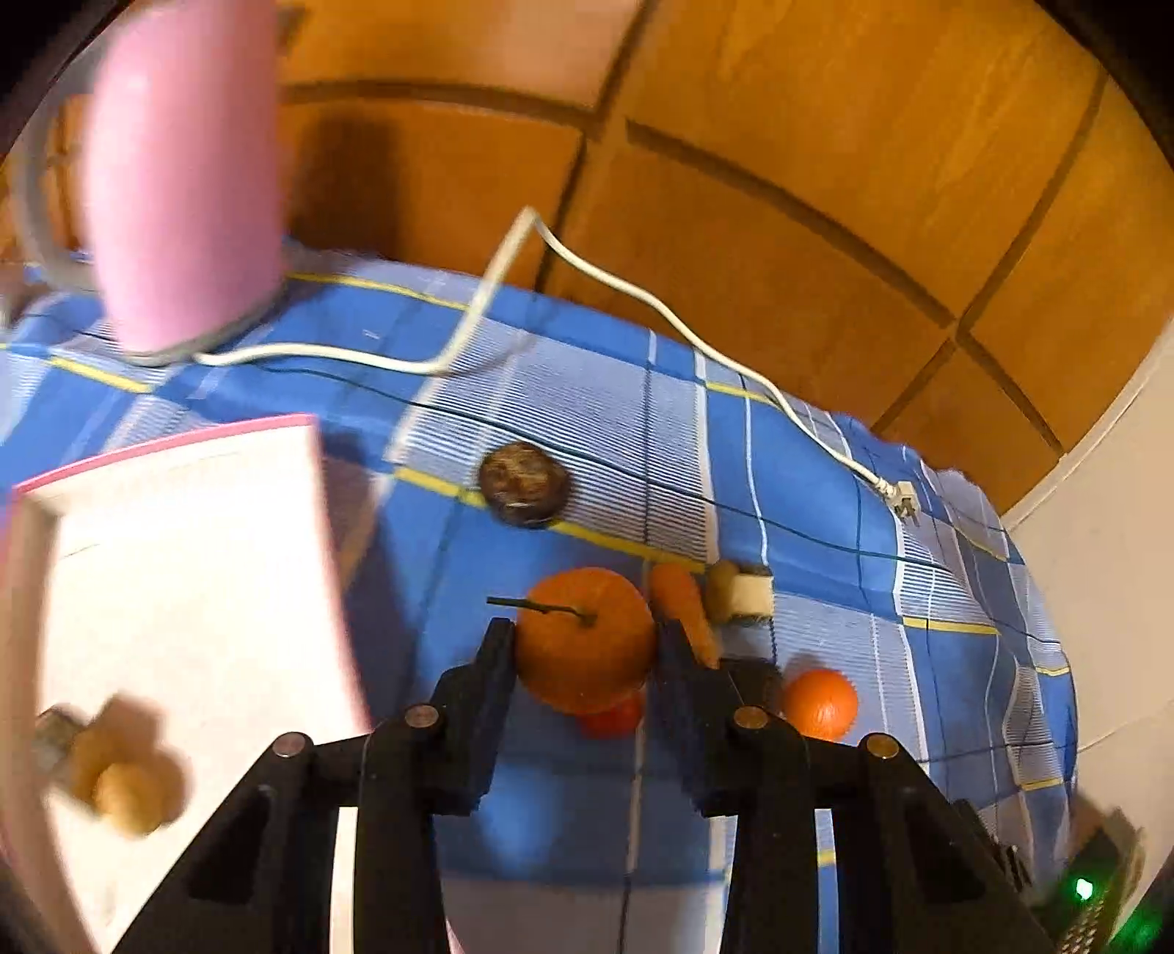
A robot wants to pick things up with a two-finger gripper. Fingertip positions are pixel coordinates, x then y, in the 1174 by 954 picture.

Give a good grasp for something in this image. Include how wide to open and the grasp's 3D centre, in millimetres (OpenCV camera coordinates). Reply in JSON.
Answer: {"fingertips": [[454, 467], [584, 516]], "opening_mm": 67, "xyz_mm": [-31, -10, 212]}

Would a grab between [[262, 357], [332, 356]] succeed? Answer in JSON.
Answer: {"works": false, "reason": "too_narrow"}

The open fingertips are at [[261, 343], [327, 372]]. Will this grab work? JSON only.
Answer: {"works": false, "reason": "slips"}

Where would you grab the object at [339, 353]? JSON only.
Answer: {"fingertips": [[258, 385], [324, 332]]}

